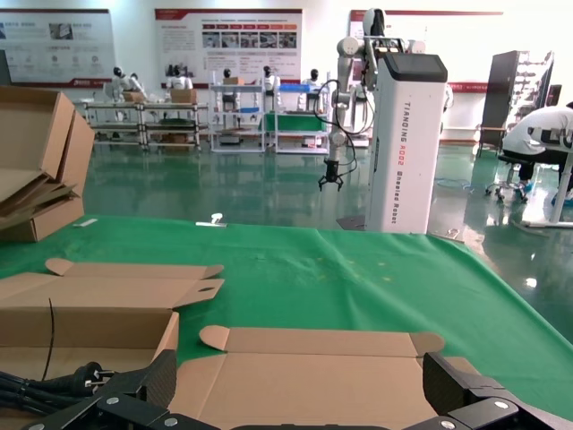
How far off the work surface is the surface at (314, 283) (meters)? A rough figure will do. 0.00
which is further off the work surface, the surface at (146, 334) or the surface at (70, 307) surface at (70, 307)
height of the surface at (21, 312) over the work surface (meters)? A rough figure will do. 0.05
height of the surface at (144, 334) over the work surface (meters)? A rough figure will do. 0.02
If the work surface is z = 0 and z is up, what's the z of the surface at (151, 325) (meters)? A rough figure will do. 0.04
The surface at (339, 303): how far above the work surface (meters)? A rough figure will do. 0.00
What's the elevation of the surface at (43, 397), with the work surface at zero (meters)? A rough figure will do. 0.03
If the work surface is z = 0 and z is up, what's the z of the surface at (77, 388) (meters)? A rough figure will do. 0.03
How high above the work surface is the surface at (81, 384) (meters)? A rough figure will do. 0.03
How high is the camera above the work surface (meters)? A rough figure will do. 0.31
